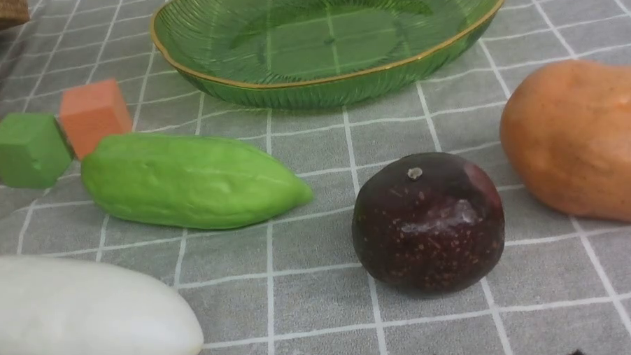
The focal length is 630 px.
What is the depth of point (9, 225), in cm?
38.8
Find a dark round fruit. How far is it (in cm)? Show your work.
Position in the image: (429, 223)
Endpoints: (351, 223), (504, 223)
Size in the image = 504 - 351 = 153 px
True size ≈ 6.2 cm
Depth = focal length * true size / size in the image = 630 * 6.2 / 153 = 25.5 cm
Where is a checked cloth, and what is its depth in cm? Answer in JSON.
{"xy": [285, 346], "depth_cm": 27.8}
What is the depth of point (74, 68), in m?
0.535
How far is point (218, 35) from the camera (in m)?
0.504
